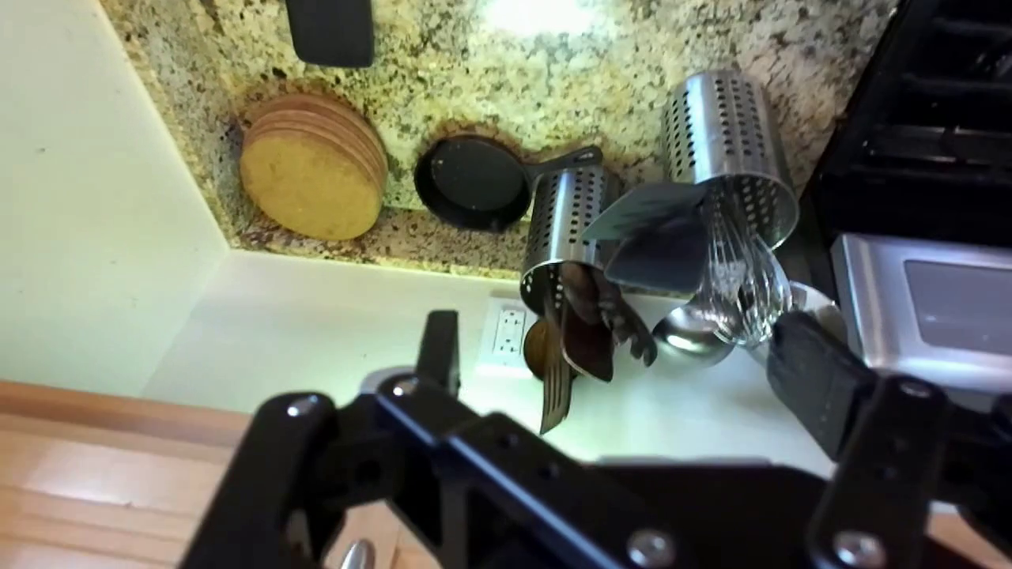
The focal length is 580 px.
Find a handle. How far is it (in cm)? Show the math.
Pixel: (588, 156)
Edge pixels: (527, 174), (602, 152)
Apparent size = √((602 - 527)² + (174 - 152)²) = 78 px
Physical size ≈ 9.8 cm
Distance = focal length × physical size / apparent size = 580 × 9.8 / 78 = 72.9 cm
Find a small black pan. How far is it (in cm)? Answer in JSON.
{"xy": [472, 176], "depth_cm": 78.4}
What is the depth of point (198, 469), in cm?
28.5
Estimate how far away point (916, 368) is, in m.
0.53
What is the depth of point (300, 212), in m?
0.78
